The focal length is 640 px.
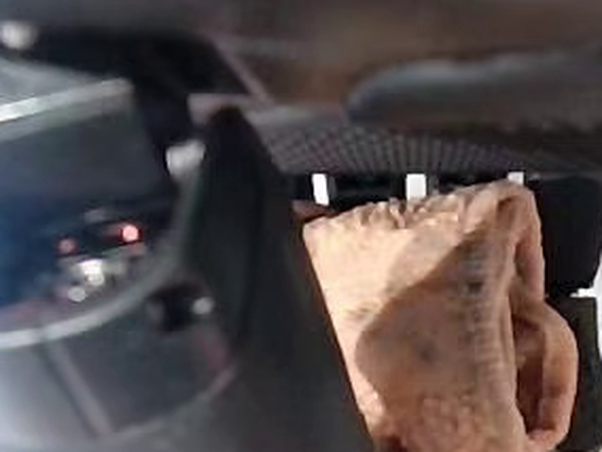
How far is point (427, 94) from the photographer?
0.198 ft

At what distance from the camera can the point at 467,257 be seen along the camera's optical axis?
0.313ft

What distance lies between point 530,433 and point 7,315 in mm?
81

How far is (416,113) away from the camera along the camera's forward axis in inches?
2.46

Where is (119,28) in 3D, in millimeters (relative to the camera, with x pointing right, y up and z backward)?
(-14, 16, -60)

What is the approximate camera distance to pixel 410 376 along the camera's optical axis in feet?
0.309

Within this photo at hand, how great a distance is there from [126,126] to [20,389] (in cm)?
2.4

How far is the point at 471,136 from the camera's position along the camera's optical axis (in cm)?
7.6

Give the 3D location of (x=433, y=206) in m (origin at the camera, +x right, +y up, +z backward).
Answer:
(0.020, 0.003, -0.100)

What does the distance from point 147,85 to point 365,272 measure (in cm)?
4.9

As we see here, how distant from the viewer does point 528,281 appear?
0.105 m

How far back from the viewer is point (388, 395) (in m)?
0.094

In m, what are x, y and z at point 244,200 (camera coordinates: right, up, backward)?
(-0.005, 0.002, -0.065)

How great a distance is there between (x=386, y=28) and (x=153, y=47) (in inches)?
0.79

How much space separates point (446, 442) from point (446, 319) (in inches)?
0.74

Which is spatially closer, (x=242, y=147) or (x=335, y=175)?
(x=242, y=147)

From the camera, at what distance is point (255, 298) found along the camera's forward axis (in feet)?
0.206

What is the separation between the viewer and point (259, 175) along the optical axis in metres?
0.067

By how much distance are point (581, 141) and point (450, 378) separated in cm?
3.9

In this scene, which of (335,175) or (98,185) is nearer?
(98,185)

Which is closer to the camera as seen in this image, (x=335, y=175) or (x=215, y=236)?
(x=215, y=236)
